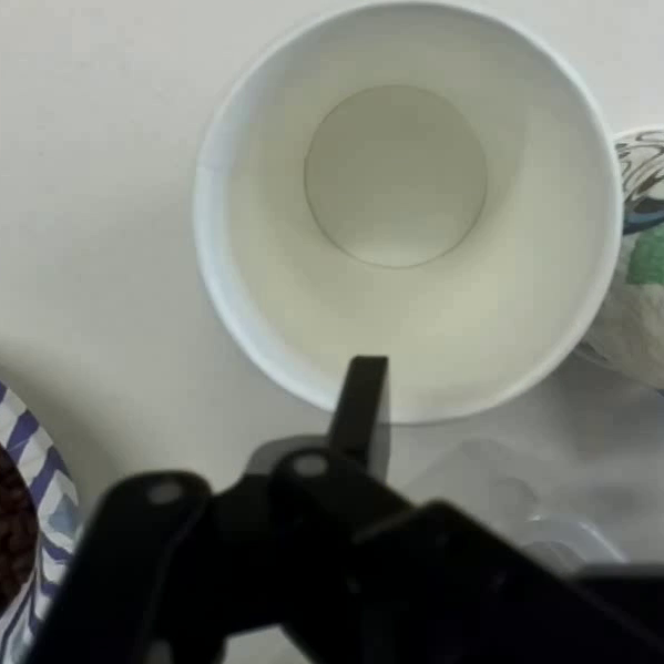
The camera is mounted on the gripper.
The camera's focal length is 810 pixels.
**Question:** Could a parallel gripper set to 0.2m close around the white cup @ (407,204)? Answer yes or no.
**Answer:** yes

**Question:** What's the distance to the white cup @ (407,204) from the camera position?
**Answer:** around 0.276m

